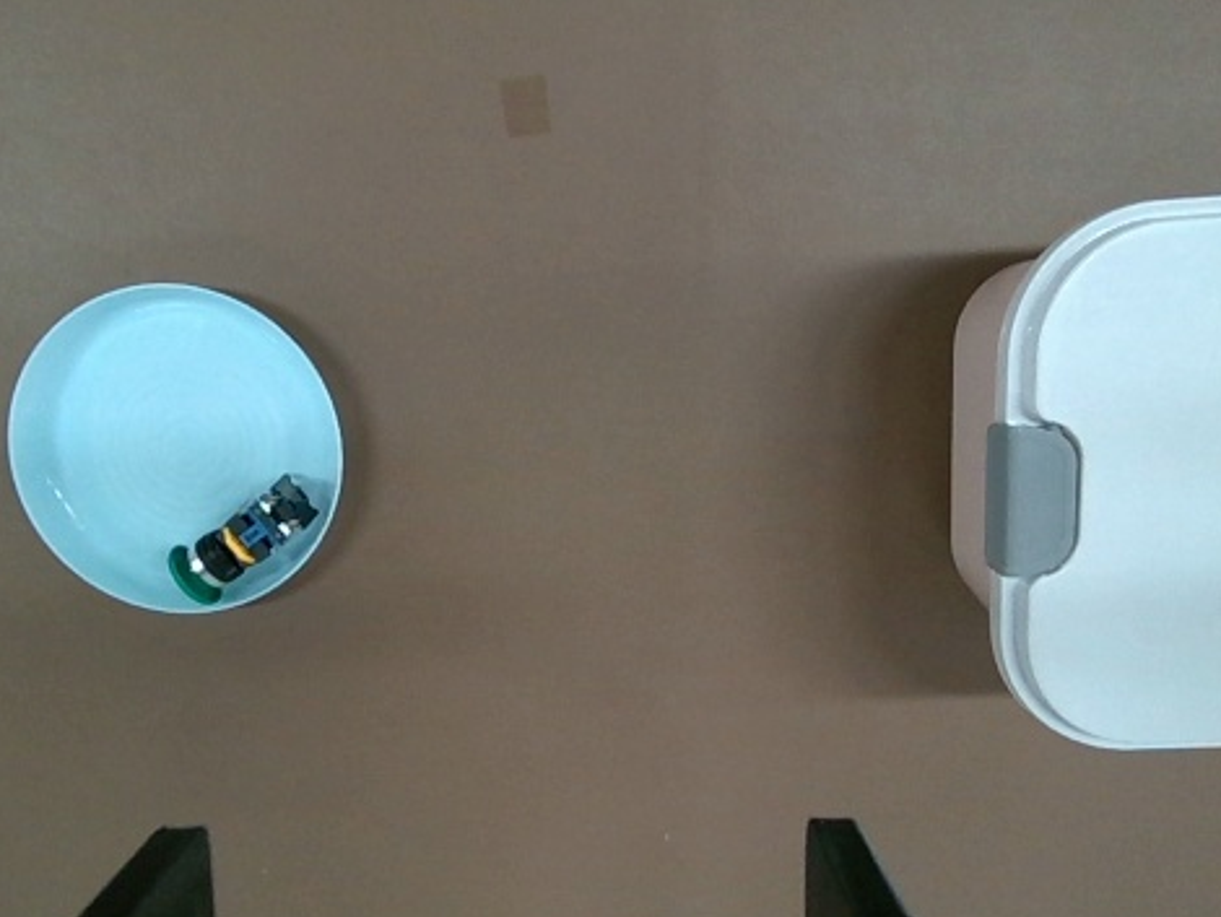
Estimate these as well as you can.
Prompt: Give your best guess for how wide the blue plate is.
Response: 186 millimetres

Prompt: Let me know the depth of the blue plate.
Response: 566 millimetres

